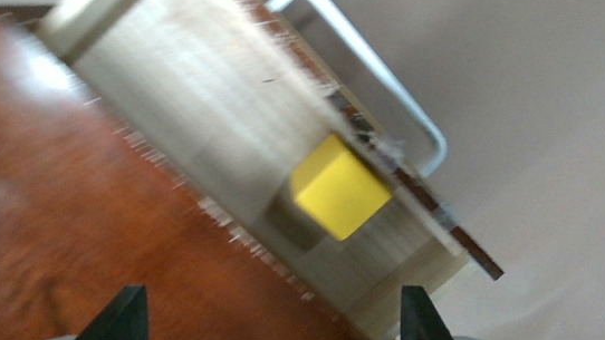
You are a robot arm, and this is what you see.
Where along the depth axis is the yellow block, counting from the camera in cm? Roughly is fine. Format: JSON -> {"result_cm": 27}
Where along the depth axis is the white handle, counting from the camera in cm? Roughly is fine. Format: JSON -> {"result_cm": 48}
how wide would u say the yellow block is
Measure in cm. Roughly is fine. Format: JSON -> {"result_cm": 6}
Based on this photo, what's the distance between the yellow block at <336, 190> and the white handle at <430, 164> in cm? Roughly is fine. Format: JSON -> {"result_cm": 24}
